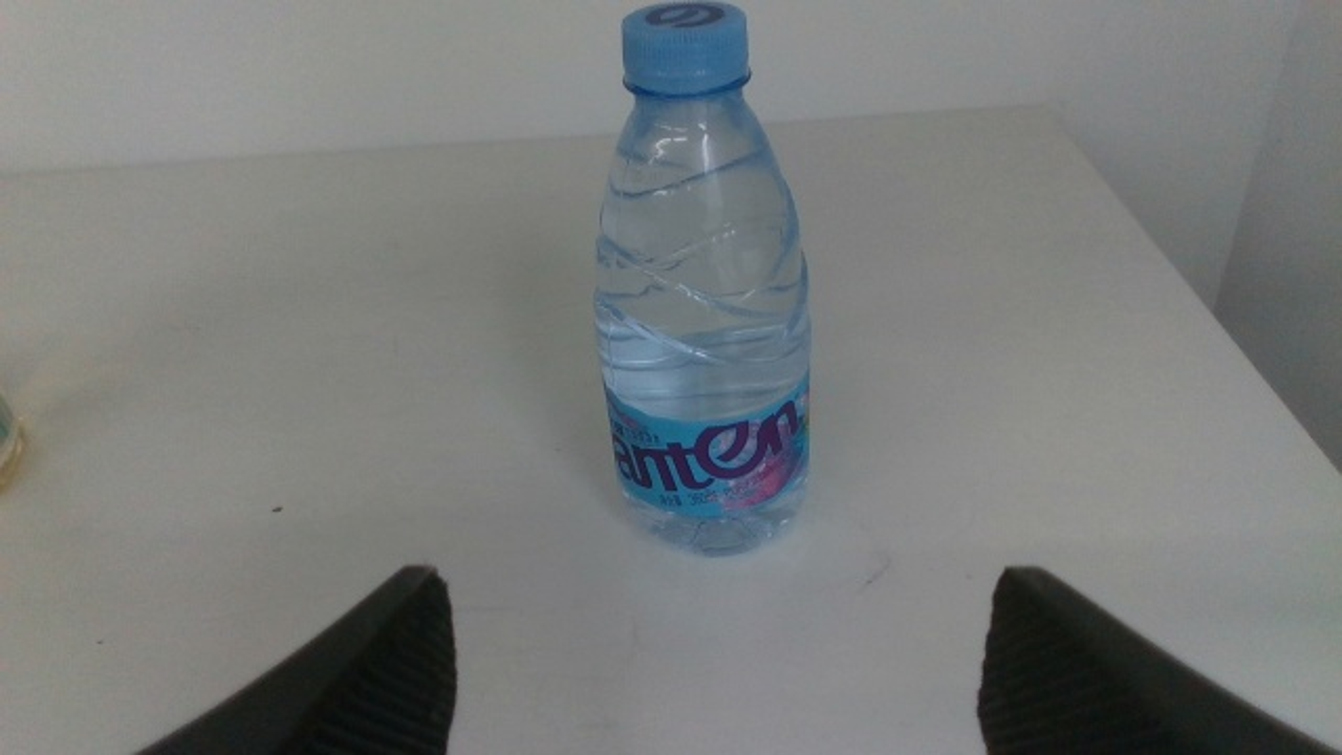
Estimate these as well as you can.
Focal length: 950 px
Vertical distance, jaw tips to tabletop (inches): 5.7
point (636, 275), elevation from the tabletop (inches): 4.3
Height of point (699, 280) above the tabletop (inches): 4.3
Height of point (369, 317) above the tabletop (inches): 0.0
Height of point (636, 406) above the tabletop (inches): 2.6
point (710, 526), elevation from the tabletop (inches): 0.8
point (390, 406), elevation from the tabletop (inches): 0.0
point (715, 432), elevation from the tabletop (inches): 2.4
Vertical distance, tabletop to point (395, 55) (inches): 2.4
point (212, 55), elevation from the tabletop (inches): 2.6
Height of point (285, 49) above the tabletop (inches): 2.6
